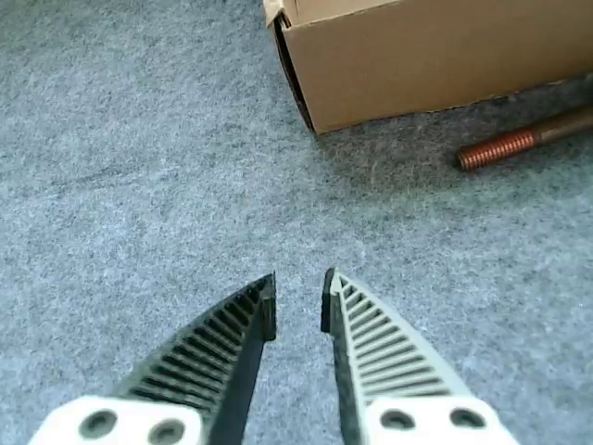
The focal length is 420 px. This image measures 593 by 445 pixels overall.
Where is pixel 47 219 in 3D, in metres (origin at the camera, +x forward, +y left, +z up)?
(0.206, 0.122, 0.001)

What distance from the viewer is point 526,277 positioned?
14.5cm

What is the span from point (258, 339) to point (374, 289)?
5.8 centimetres

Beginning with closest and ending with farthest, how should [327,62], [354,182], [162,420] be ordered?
[162,420] < [327,62] < [354,182]

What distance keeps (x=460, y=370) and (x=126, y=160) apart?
0.17 metres

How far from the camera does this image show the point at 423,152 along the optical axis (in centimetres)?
17.1

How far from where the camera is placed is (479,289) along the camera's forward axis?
14.7 centimetres

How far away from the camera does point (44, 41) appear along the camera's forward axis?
0.26 meters

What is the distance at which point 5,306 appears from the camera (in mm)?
194

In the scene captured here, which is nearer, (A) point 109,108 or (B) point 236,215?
(B) point 236,215

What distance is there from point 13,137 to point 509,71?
0.25 m

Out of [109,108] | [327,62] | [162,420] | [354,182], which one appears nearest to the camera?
[162,420]

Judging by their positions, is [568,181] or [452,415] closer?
[452,415]

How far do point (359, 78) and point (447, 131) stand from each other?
0.154 ft

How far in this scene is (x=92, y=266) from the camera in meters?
0.19

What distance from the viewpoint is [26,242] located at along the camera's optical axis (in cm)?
20.4

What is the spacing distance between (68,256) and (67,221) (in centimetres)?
1.9

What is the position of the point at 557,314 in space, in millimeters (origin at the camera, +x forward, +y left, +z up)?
(139, -87, -31)

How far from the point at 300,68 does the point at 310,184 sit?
0.05m

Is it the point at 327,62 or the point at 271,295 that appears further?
the point at 327,62

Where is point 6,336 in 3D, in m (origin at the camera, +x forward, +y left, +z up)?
(0.188, 0.130, -0.051)

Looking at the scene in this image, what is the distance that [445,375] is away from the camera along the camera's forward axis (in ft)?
0.29

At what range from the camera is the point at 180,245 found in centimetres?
18.1
